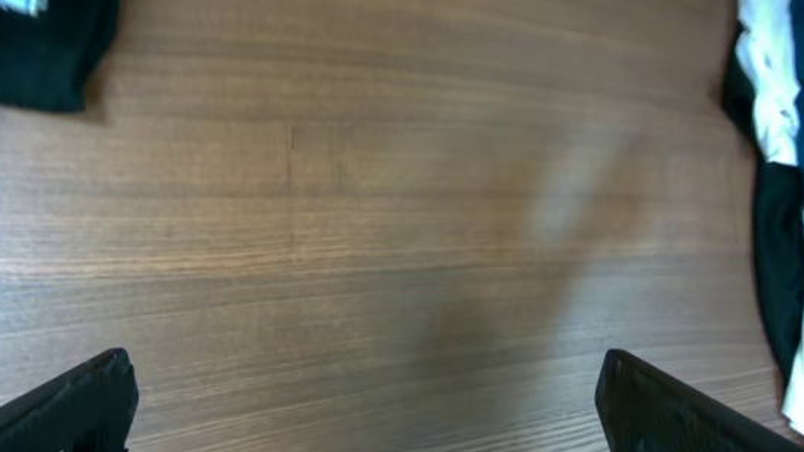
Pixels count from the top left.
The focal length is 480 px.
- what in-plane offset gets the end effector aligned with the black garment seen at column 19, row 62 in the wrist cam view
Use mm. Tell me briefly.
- Shift 186 millimetres to the left and 29 millimetres up.
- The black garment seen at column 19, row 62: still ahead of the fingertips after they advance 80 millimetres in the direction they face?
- Yep.
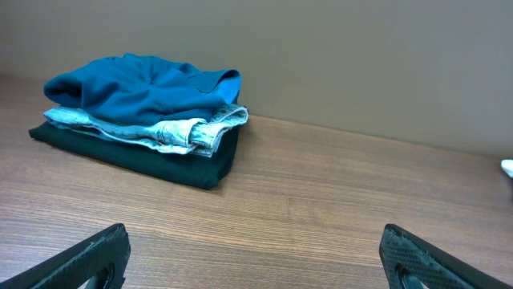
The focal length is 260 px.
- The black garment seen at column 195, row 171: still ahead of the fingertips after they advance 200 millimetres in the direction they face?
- Yep.
